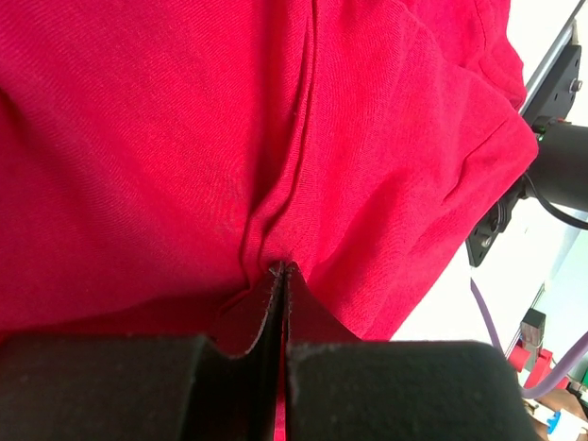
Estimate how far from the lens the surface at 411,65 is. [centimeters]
Roughly 15 cm.

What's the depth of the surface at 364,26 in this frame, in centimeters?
Estimated at 13 cm.

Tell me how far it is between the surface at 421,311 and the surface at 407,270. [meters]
approx 0.08 m

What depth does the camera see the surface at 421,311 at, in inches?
The surface at 421,311 sits about 11 in away.

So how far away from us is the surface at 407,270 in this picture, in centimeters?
I'd say 20 cm.

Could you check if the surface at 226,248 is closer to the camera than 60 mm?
nope

